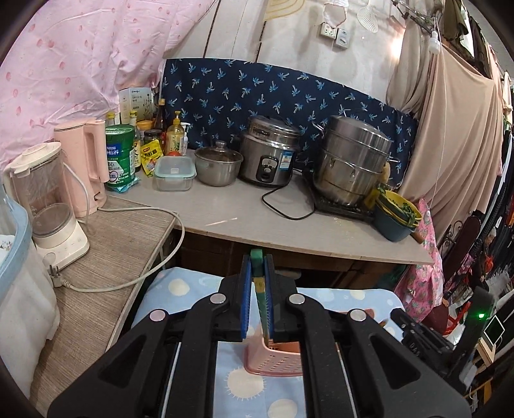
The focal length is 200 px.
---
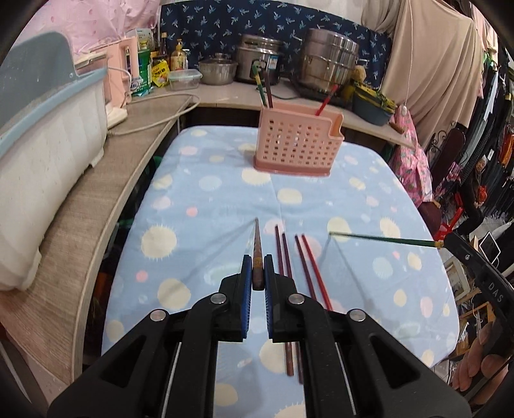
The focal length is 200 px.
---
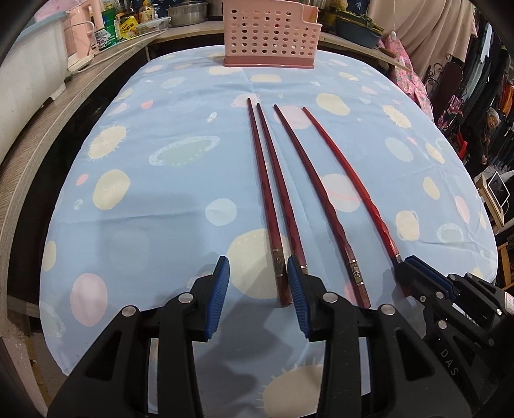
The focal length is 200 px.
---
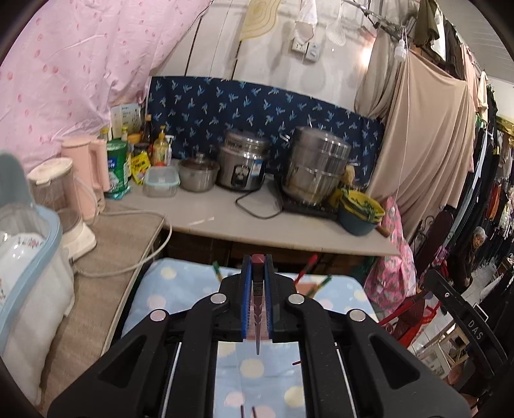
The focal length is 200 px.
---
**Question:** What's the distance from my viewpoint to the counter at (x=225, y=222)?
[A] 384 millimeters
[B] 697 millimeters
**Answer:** [B] 697 millimeters

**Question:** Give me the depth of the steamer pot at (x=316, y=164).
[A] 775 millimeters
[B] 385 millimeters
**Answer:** [A] 775 millimeters

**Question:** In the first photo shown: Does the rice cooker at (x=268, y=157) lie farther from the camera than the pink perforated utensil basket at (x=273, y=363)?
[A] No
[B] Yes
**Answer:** [B] Yes

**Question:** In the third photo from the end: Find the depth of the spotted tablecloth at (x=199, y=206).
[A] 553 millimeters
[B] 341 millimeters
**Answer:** [B] 341 millimeters

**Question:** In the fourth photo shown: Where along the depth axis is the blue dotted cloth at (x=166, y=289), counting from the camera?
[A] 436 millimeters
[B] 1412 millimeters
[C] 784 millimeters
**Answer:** [A] 436 millimeters

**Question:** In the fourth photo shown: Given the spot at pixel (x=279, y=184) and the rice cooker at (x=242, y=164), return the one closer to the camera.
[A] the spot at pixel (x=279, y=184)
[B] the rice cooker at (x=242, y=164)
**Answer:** [B] the rice cooker at (x=242, y=164)

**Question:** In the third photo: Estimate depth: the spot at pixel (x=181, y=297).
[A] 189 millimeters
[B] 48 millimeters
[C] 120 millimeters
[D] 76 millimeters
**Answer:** [D] 76 millimeters

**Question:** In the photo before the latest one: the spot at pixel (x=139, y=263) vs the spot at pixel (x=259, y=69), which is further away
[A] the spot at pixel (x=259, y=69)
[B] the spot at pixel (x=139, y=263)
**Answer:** [A] the spot at pixel (x=259, y=69)

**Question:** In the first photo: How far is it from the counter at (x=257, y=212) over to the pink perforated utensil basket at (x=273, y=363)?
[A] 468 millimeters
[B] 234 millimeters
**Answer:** [A] 468 millimeters

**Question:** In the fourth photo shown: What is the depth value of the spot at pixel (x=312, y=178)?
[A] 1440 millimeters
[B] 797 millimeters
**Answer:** [B] 797 millimeters

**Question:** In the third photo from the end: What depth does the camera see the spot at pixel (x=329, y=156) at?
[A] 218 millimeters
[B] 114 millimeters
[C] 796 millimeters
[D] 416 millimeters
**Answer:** [D] 416 millimeters

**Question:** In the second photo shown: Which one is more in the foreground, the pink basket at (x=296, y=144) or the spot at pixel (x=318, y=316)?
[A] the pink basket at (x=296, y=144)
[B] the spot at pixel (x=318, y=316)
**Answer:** [B] the spot at pixel (x=318, y=316)

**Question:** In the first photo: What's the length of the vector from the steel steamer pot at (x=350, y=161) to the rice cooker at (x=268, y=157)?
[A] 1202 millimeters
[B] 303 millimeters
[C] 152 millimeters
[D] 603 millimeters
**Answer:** [B] 303 millimeters

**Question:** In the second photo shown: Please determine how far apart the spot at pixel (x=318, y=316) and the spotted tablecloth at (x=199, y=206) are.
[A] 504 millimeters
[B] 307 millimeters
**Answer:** [B] 307 millimeters

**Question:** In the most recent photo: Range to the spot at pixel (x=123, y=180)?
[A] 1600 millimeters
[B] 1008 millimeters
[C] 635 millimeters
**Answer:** [C] 635 millimeters

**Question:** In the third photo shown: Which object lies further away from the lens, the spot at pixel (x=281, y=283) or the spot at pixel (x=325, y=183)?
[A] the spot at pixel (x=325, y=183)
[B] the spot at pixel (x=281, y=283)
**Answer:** [A] the spot at pixel (x=325, y=183)

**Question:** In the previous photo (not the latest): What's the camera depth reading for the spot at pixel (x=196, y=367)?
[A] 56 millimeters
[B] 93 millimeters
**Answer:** [B] 93 millimeters

